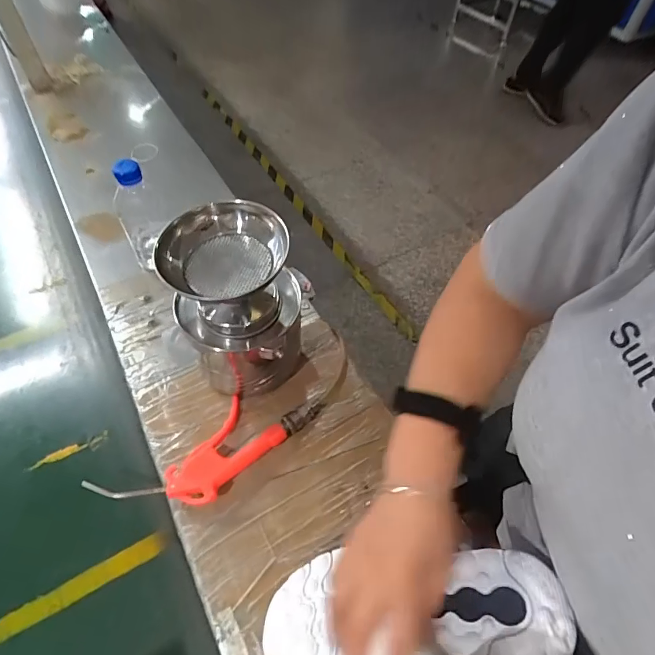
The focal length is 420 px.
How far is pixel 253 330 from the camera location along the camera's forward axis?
1.501 feet

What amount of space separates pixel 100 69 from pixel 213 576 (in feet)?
3.989

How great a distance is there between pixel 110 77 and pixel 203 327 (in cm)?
101.8

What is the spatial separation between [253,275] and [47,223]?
57.2 cm

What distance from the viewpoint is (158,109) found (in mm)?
917

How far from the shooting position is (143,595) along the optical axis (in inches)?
16.46

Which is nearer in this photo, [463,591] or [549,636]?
[549,636]

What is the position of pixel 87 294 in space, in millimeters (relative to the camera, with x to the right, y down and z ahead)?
(-362, -49, 629)

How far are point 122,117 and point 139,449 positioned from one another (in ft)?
3.487

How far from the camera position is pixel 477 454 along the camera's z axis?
0.578 m

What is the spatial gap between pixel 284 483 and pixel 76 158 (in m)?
0.752

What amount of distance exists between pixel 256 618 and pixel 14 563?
0.326 meters

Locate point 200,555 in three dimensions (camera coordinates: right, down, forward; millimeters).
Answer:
(-128, 229, 419)

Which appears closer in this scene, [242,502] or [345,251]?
[242,502]

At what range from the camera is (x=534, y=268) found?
0.276 meters

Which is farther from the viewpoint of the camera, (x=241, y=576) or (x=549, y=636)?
(x=241, y=576)

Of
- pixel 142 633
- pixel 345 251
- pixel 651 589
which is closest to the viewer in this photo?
pixel 651 589

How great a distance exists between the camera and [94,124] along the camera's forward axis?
1.178 m

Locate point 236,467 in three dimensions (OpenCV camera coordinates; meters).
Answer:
(-0.099, 0.153, 0.454)

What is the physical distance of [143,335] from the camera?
1.892ft

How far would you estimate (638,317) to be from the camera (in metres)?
0.197

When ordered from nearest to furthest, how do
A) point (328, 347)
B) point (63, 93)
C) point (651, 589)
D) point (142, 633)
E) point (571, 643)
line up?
point (651, 589) → point (571, 643) → point (142, 633) → point (328, 347) → point (63, 93)

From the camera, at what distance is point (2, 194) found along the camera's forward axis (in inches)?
46.62
